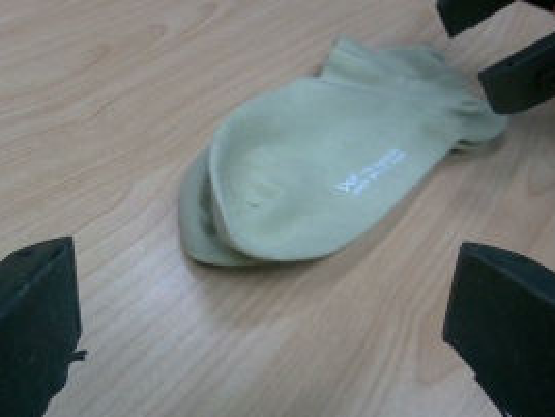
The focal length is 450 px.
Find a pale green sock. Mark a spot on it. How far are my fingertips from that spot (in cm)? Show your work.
Where the fingertips would meet: at (260, 279), depth: about 11.4 cm
Pale green sock: at (332, 173), depth: about 19.7 cm
Forward = object depth - fingertip depth = 19.7 - 11.4 = 8.3 cm
Right of the fingertips: about 3.9 cm
Down from the fingertips: about -4.1 cm
Distance = sqrt(forward^2 + right^2 + down^2) = sqrt(8.3^2 + 3.9^2 + (-4.1)^2) = 10.0 cm
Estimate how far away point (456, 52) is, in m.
0.302
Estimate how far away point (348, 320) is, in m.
0.160
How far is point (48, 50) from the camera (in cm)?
24.7
